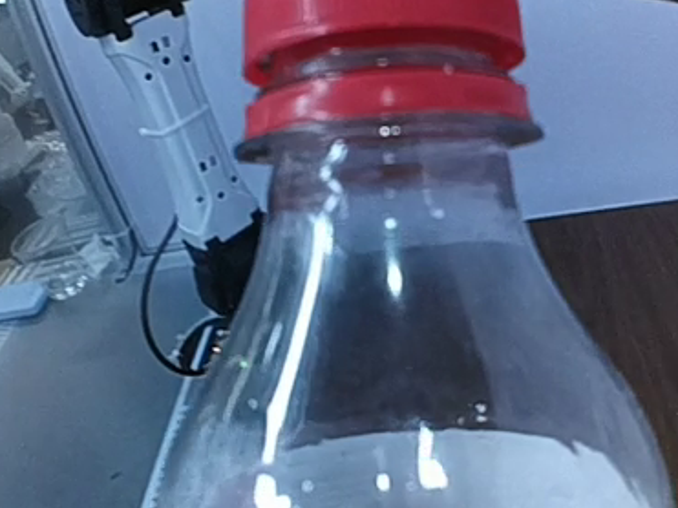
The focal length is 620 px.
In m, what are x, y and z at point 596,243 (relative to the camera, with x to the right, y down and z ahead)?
(0.275, -0.012, 0.625)

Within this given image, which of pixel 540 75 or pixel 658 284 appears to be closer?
pixel 658 284

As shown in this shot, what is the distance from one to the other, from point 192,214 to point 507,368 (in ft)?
1.549

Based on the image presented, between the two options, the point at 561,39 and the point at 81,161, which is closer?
the point at 561,39

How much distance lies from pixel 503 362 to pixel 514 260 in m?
0.012

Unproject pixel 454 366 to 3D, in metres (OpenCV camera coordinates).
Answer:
(0.011, 0.011, 0.061)

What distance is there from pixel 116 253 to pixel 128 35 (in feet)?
1.501

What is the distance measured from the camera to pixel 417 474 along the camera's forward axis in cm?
5.7

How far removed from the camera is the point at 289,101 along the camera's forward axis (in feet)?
0.214

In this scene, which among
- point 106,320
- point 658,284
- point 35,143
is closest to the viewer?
point 658,284

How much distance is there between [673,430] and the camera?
1.366ft

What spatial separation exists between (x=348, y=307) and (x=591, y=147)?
2.272 ft

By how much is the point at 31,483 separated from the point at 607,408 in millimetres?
626

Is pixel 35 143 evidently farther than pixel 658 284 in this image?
Yes

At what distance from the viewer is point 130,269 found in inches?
32.33

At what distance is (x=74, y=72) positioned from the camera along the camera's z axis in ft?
2.297

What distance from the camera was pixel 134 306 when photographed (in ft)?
2.461

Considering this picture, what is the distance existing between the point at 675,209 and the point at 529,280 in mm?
676

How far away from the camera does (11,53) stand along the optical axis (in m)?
1.138

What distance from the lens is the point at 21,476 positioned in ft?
1.827

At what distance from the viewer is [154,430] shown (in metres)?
0.568

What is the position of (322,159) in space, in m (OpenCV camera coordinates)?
(-0.002, -0.010, 0.066)

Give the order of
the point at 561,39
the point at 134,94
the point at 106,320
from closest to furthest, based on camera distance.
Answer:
the point at 134,94 → the point at 561,39 → the point at 106,320
